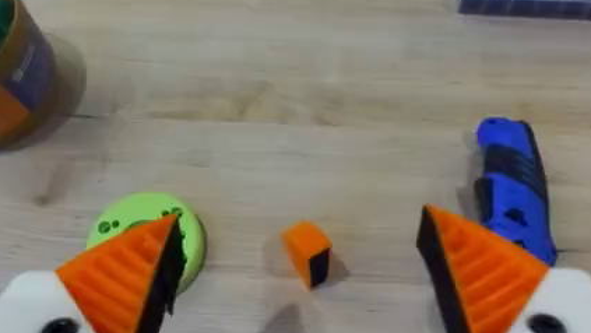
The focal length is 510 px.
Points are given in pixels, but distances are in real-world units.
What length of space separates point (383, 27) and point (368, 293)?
0.26 meters

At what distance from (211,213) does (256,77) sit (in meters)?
0.14

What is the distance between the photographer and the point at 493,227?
1.219 feet

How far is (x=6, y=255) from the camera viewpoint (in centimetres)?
41.6

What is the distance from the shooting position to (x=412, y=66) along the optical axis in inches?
18.75

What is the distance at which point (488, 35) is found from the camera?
48.7cm

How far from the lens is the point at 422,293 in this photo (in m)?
0.39

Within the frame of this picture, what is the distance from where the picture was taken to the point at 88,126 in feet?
1.52

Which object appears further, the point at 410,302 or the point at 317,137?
the point at 317,137

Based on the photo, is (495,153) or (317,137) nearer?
(495,153)

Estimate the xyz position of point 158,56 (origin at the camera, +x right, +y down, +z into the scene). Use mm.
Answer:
(-132, -106, 495)

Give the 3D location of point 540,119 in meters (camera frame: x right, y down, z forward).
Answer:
(0.213, -0.041, 0.447)

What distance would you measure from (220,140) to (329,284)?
15.9 cm

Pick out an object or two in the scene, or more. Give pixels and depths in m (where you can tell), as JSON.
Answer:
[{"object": "blue screwdriver", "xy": [512, 186], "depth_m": 0.384}, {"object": "lime-green ring disc", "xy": [137, 210]}]

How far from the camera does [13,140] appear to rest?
454 mm

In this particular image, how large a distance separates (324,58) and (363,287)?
8.59 inches

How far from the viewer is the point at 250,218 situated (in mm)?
420
